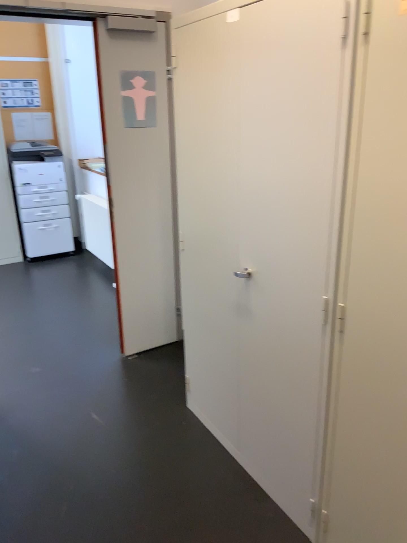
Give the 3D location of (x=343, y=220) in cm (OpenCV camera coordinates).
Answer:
(39, -12, 125)

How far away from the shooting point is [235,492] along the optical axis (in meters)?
1.91

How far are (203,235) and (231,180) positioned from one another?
338mm

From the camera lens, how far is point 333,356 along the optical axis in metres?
1.40

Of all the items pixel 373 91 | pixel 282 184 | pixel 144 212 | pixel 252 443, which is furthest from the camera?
pixel 144 212

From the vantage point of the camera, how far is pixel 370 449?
1329mm

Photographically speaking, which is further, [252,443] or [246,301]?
[252,443]

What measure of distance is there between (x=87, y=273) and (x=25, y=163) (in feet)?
4.54

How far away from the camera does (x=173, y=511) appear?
1833 mm

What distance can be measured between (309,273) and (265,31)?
752 millimetres

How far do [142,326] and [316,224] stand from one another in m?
1.89

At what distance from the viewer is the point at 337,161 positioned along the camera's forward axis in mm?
1235

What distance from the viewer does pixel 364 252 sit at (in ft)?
3.99

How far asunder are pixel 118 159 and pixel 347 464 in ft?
6.41

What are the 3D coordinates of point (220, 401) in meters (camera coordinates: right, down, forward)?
(0.08, 0.63, 2.11)

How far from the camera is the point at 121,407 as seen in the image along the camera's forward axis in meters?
2.48

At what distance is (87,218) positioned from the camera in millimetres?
4570

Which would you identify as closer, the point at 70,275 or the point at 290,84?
the point at 290,84

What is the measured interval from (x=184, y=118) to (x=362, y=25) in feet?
3.12

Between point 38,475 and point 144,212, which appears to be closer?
point 38,475

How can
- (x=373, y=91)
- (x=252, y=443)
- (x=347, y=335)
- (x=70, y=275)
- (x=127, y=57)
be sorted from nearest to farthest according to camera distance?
(x=373, y=91), (x=347, y=335), (x=252, y=443), (x=127, y=57), (x=70, y=275)

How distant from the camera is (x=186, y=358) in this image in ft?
7.70

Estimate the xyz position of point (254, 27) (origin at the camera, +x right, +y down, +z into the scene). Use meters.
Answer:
(0.16, -0.74, 1.42)
